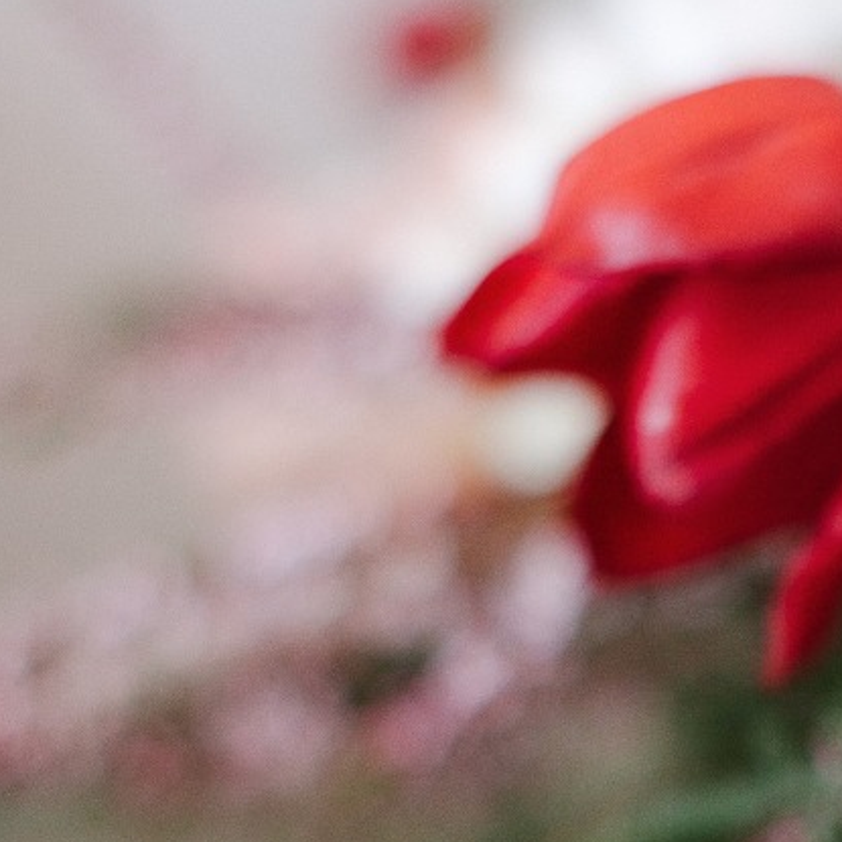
Q1. Please give distance of the red tulip at pixel (739, 335) from the white flower at pixel (757, 11). Give it in cm. Number only.
A1. 14.4

Q2. Would you say the red tulip lies more than 30 cm from where the camera is? True or false?
A2. true

Q3. Depth ordering question: pixel (84, 130) in front of the white flower at pixel (757, 11) relative to the camera? True or false?
A3. false

